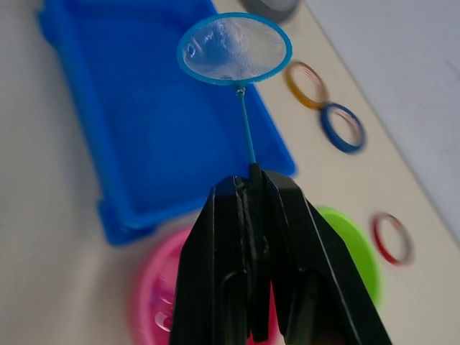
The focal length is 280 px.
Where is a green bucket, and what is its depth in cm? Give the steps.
Pixel: (360, 248)
Opposite edges: (333, 209), (380, 288)
Size in pixels = √((380 - 333)² + (288 - 209)²) = 92 px
True size ≈ 10.5 cm
Depth = focal length × true size / size in pixels = 280 × 10.5 / 92 = 32.0 cm
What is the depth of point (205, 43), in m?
0.187
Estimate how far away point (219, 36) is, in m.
0.188
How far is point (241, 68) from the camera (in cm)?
17.6
